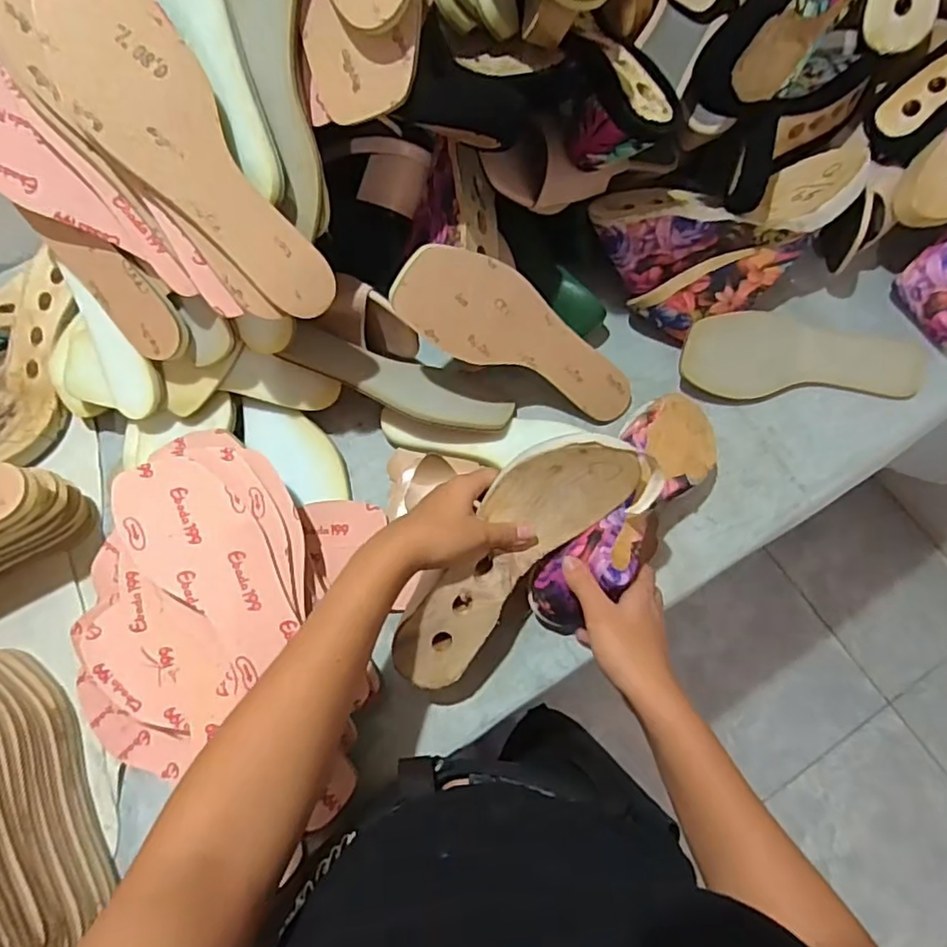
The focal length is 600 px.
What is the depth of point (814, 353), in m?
0.580
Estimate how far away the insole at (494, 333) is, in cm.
53.6
